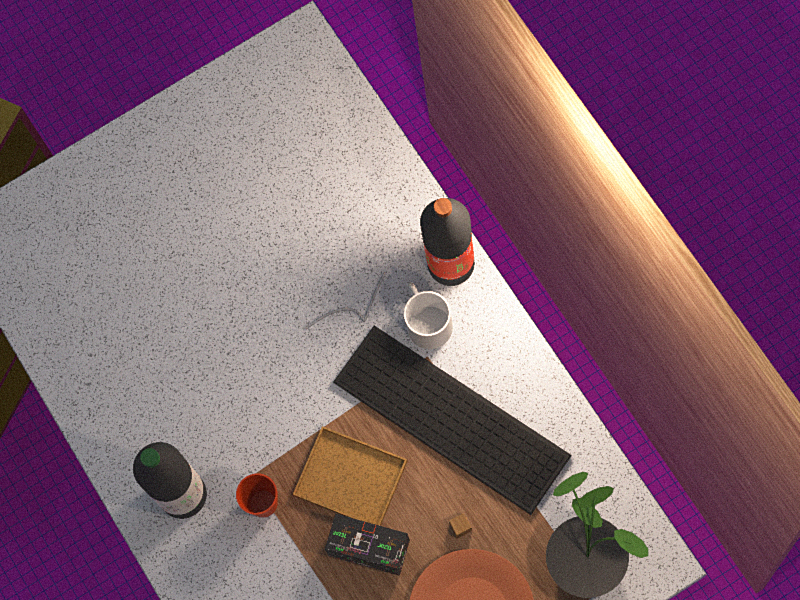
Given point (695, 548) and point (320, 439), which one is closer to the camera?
point (320, 439)

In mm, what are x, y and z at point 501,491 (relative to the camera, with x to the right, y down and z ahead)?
(181, 341, 3443)

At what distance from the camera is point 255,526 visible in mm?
3471

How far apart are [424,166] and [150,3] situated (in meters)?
1.444

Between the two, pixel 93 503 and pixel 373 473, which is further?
pixel 93 503

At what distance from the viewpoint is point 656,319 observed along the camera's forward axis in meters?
3.656

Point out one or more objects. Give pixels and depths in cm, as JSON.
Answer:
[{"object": "cup", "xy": [257, 495], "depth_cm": 348.3}]

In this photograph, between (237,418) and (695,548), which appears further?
(695,548)

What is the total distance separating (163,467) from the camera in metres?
3.230

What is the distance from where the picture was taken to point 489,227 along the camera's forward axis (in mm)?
4597

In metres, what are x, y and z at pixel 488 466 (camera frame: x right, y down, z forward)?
(0.158, 0.297, 3.456)

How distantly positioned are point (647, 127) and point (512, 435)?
55.19 inches

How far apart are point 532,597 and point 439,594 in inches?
6.48

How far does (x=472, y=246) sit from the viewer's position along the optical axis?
348.1 cm

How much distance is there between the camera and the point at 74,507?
446.5 centimetres

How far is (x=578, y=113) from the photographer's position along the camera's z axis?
332.5 centimetres

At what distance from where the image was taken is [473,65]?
386.1 cm

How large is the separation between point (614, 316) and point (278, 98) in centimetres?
84.3
